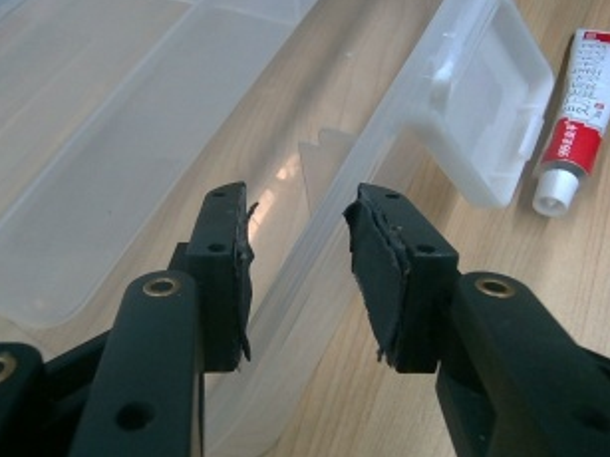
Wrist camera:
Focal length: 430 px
Depth order question: does pixel (555, 436) come after pixel (491, 289) going away from the camera? Answer yes or no. No.
Depth order question: does pixel (199, 283) come after pixel (279, 221) going away from the camera? Answer yes or no. No.
Depth order question: does pixel (40, 376) come after pixel (6, 239) going away from the camera? Answer yes or no. No.
